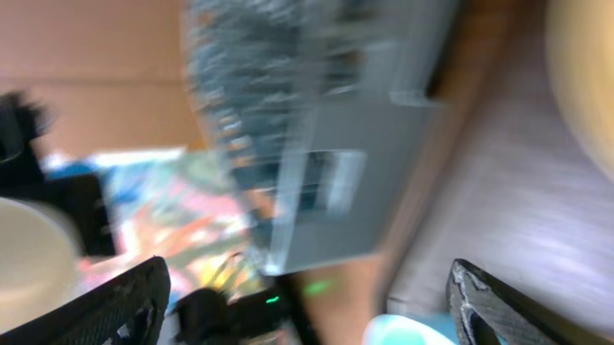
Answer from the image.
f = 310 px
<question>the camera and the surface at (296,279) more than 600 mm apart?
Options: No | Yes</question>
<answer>No</answer>
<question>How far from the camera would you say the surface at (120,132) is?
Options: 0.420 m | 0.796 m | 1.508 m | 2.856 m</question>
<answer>0.796 m</answer>
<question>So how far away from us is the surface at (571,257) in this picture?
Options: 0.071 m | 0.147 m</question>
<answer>0.147 m</answer>
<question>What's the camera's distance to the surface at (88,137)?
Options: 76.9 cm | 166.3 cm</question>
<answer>76.9 cm</answer>
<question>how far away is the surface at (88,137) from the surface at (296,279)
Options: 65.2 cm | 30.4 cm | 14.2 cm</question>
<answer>65.2 cm</answer>
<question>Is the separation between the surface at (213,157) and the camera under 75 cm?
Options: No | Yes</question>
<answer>No</answer>
